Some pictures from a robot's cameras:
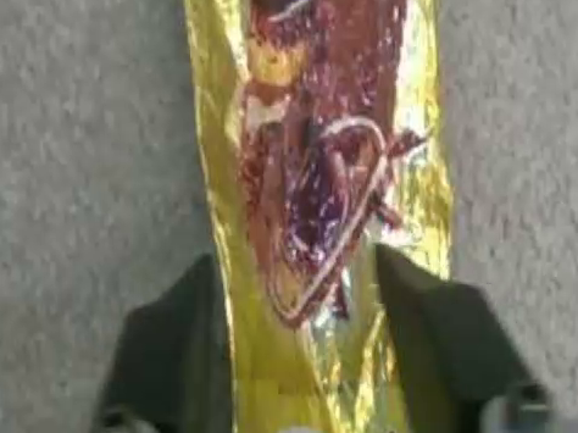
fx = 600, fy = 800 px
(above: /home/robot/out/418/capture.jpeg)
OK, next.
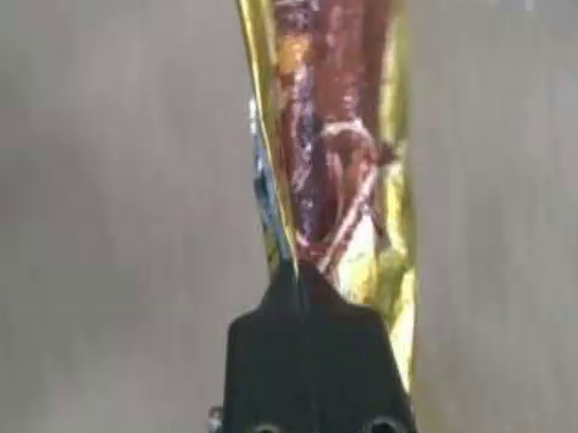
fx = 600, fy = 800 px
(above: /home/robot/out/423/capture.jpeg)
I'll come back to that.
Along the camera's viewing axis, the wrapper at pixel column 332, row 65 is 0.168 m out.
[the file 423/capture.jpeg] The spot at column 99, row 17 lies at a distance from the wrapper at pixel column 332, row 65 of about 0.523 m.
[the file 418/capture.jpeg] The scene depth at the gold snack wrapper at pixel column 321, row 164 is 0.148 m.
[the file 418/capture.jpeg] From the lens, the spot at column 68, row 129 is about 0.145 m away.
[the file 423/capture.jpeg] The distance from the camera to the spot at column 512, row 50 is 0.630 m.
